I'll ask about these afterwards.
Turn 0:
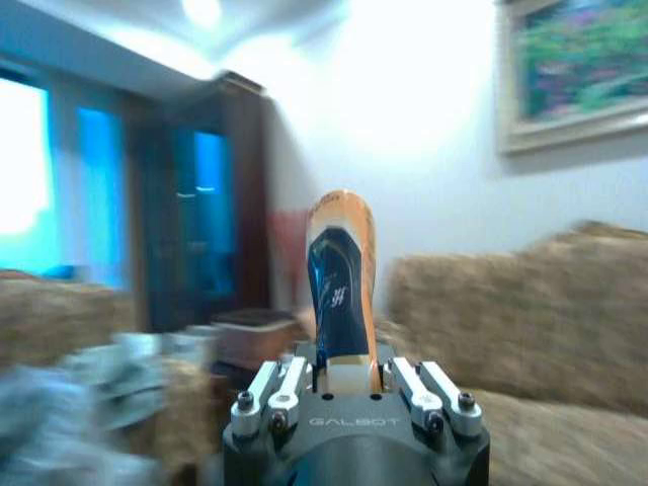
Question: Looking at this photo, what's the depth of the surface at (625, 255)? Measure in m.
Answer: 1.38

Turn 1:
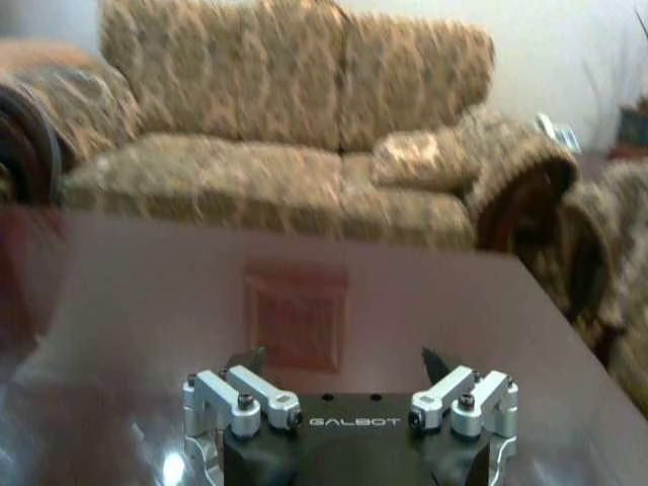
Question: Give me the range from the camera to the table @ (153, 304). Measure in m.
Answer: 0.64

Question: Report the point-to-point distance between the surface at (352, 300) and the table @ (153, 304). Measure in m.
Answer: 0.40

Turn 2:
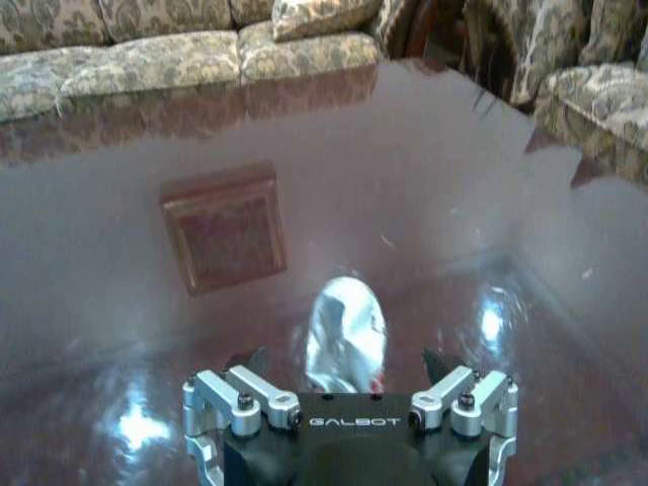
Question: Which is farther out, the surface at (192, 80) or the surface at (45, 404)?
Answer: surface at (192, 80)

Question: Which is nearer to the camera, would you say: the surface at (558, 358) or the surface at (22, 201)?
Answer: surface at (558, 358)

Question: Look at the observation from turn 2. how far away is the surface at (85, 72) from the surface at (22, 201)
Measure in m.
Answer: 0.75

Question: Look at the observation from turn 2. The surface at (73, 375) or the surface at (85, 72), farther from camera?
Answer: surface at (85, 72)

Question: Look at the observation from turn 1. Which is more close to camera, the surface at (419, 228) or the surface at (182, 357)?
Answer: surface at (182, 357)

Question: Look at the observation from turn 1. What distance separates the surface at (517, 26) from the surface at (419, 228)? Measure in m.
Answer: 1.30

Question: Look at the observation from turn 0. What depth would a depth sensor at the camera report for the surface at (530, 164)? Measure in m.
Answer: 1.80

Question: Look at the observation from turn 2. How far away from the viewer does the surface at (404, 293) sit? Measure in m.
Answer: 0.33

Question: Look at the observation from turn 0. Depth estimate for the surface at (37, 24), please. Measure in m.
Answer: 2.27

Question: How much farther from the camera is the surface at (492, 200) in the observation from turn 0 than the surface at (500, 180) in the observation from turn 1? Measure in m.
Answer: 0.72

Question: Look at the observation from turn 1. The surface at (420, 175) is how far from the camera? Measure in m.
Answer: 1.32

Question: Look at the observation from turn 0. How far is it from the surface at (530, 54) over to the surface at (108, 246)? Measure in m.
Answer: 3.77

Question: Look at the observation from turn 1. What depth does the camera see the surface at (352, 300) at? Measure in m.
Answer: 0.70

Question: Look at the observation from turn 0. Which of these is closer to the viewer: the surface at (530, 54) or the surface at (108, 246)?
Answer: surface at (530, 54)

